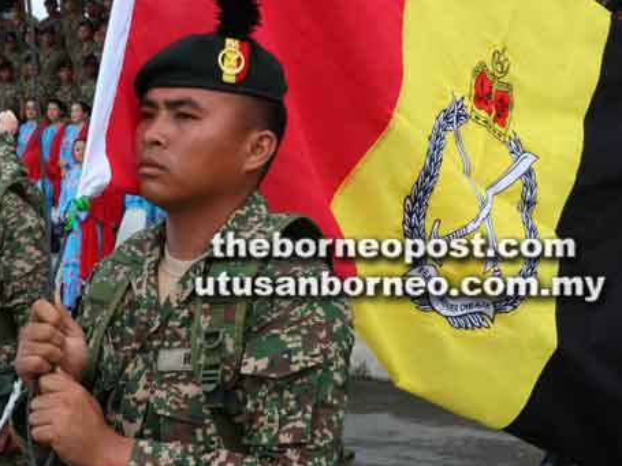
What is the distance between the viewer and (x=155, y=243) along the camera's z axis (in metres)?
2.05

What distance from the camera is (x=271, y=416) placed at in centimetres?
170

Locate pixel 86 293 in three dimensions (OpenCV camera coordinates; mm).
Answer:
(-439, 118, 2063)

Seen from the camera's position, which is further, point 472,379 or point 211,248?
point 472,379

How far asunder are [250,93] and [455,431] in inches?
206

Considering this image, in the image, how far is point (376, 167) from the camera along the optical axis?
2.89 metres

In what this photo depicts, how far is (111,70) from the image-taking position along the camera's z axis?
2.53 meters

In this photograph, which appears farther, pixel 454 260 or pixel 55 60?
pixel 55 60

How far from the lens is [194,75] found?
73.2 inches

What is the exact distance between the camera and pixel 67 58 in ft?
60.9

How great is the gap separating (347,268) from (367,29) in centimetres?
68

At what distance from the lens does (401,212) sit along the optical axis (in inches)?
114

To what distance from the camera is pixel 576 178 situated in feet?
10.1

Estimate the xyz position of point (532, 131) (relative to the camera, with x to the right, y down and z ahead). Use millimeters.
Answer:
(657, -300, 3076)

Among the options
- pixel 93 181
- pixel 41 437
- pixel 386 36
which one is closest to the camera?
pixel 41 437

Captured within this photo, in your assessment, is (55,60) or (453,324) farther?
(55,60)

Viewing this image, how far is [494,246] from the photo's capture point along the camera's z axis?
2.93m

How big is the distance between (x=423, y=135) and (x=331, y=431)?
134 cm

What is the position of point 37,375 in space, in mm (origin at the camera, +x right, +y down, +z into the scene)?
(-463, 241, 1785)

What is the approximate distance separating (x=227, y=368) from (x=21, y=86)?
1798 cm

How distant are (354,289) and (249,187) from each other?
867 millimetres

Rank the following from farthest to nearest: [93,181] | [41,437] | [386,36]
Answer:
1. [386,36]
2. [93,181]
3. [41,437]

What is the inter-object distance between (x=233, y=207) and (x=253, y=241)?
0.12 metres
